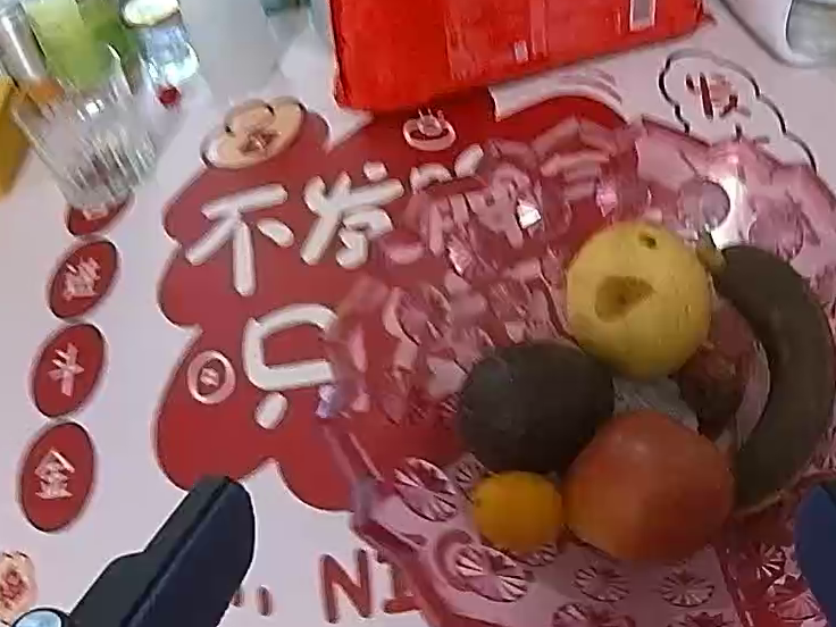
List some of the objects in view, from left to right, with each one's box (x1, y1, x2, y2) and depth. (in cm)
- clear drinking glass: [14, 50, 157, 209]; 39.3 cm
- dark avocado: [458, 342, 613, 474]; 27.1 cm
- red apple: [565, 411, 734, 562]; 25.0 cm
- yellow pear: [567, 221, 713, 379]; 30.7 cm

